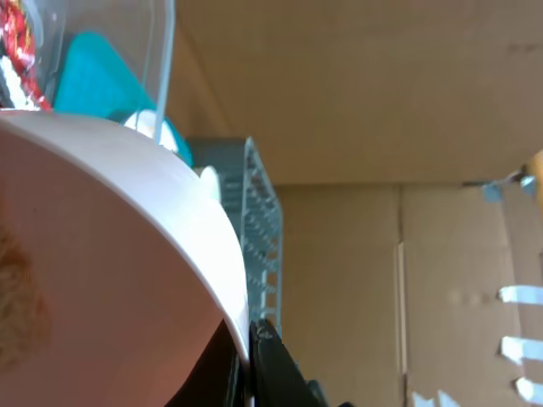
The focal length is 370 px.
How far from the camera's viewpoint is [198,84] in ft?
2.121

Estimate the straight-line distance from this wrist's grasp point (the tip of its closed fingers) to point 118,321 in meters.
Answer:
0.063

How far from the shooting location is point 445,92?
0.723 meters

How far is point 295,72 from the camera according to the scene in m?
0.684

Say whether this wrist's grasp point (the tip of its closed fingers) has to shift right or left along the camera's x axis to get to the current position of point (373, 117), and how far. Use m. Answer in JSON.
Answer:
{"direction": "right", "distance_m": 0.228}

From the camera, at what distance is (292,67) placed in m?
0.667

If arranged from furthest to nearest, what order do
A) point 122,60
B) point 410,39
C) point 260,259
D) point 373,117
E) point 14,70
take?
point 373,117 > point 260,259 > point 410,39 > point 122,60 > point 14,70

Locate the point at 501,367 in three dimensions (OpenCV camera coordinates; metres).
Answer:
(0.578, 0.415, 0.957)

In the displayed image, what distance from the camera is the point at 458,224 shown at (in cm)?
107.9

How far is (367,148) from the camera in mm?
956

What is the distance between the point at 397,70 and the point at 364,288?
0.641 m

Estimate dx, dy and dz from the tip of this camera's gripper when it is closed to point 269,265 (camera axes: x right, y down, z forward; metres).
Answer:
(0.002, 0.101, 0.715)

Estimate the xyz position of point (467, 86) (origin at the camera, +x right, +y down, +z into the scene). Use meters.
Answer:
(0.364, -0.218, 0.706)

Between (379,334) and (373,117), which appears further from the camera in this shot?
(379,334)

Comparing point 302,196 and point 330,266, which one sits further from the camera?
point 302,196

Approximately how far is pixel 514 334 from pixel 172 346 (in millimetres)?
1106

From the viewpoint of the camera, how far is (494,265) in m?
1.028

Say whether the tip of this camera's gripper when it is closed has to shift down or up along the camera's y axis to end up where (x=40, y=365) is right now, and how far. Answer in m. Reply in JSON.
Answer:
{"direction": "down", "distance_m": 0.025}

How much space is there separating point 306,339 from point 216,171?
0.703 meters

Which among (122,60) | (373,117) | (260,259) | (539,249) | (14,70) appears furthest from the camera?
(539,249)

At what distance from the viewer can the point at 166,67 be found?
0.274m

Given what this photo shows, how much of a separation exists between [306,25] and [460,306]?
0.839 meters

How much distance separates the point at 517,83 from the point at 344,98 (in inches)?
12.03

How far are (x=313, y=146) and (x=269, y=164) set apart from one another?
165 mm

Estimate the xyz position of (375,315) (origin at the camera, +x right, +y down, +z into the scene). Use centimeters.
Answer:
(29.0, 31.8, 105.6)

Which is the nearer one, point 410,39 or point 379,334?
point 410,39

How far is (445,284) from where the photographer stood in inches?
40.84
